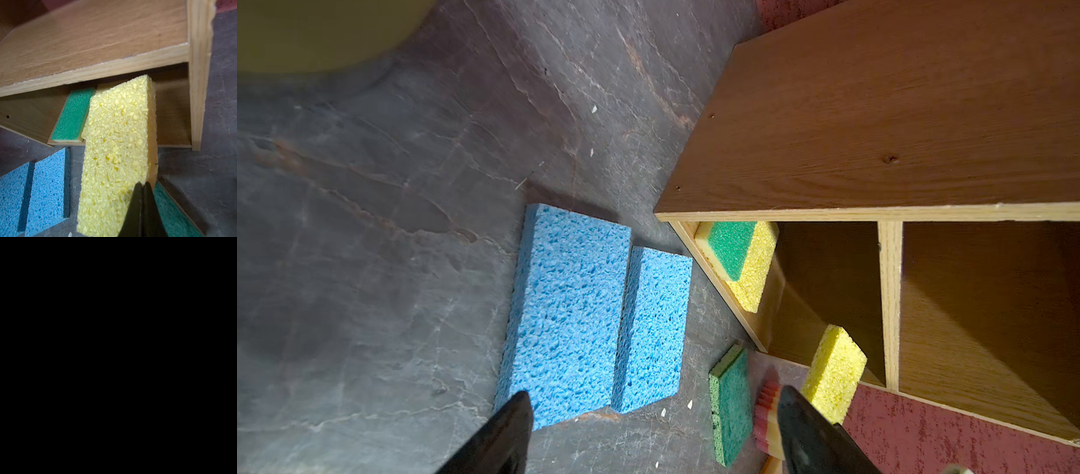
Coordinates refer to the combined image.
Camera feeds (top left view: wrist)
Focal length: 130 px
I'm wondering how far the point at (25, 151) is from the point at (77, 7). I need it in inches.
Looks like 13.4in.

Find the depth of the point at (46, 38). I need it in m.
I'd say 0.167m.

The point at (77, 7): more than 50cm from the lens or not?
no

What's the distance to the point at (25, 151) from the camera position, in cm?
Approximately 38.0cm.

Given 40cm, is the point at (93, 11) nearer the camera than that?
yes

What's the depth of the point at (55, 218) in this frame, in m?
Roughly 0.235m from the viewpoint.

